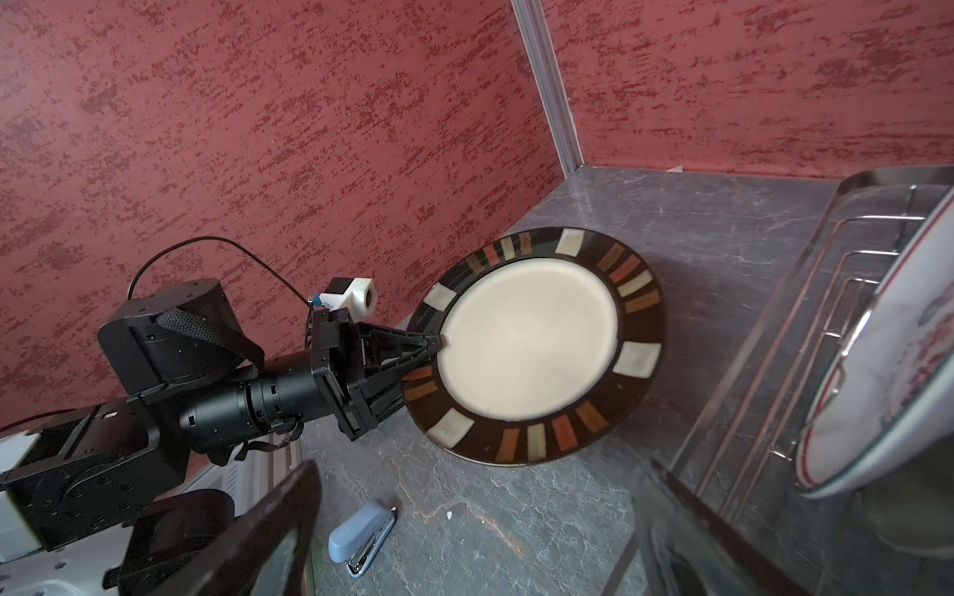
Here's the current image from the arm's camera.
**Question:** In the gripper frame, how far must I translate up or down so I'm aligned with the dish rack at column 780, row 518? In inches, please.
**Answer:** down by 5.6 inches

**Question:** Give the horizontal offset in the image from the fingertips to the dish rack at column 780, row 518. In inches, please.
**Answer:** right by 8.3 inches

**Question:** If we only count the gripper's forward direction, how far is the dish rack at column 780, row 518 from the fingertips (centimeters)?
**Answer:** 7.2 centimeters

